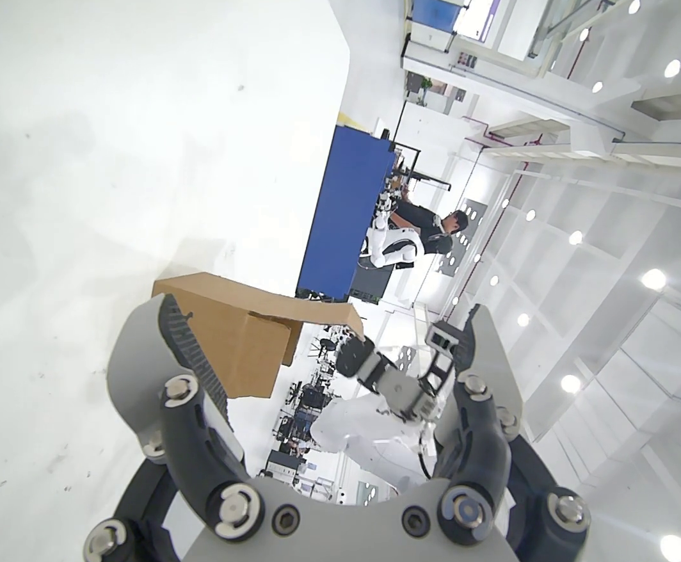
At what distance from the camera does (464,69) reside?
5391mm

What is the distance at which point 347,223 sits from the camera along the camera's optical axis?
1141mm

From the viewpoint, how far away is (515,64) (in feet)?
16.950

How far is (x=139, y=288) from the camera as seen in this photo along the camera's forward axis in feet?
0.759

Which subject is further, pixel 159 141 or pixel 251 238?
pixel 251 238

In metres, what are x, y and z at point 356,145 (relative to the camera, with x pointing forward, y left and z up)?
(1.048, -0.055, 0.449)

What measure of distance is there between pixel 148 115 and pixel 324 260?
102.6 centimetres

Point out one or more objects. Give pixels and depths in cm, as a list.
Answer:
- carton (233, 334): 24.5 cm

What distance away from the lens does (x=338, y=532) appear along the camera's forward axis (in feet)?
0.174

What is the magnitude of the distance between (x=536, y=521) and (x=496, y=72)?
689.0 centimetres

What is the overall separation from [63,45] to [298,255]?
0.594 meters

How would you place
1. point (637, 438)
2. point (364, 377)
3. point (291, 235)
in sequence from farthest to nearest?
1. point (637, 438)
2. point (291, 235)
3. point (364, 377)

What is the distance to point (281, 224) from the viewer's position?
0.533m

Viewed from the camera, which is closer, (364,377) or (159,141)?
(159,141)

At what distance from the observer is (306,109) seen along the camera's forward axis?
1.558 ft

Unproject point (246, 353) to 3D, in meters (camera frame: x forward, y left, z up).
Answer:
(0.249, 0.078, -0.060)

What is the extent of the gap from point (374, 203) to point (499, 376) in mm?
1059

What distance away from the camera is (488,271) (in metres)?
7.457
